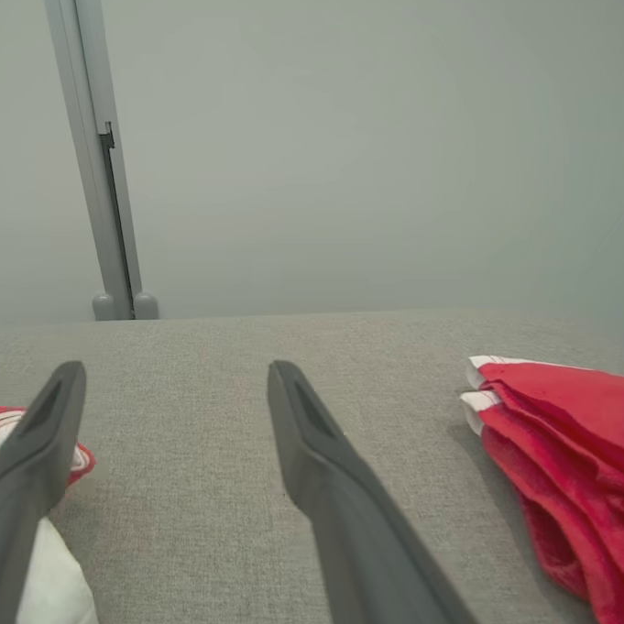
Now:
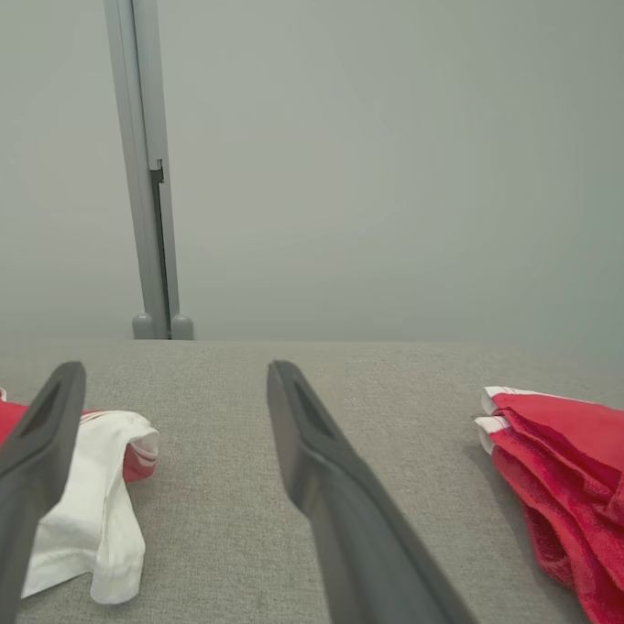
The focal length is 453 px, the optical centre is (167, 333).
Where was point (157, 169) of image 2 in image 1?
[106, 133]
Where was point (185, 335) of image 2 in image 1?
[149, 315]
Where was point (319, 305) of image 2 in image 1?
[289, 276]
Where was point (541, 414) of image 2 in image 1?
[536, 387]
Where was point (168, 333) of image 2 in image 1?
[131, 313]
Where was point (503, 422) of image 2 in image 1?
[493, 398]
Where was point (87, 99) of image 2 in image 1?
[23, 56]
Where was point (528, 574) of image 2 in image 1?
[529, 580]
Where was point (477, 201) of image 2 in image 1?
[451, 156]
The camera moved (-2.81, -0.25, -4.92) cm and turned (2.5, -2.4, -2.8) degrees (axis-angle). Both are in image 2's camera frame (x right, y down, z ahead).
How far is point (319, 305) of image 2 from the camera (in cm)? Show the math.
In image 1: (289, 276)
Lens distortion: small
With the camera's turn undone = (289, 276) rotated by (-2.5, 2.4, 2.8) degrees = (311, 302)
Disparity in x = 311 - 319 = -8 px, too small to triangulate
Estimated depth ≈ 74.3 cm
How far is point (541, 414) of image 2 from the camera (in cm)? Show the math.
In image 1: (536, 387)
Lens distortion: too large to triangulate
Estimated depth ≈ 27.1 cm
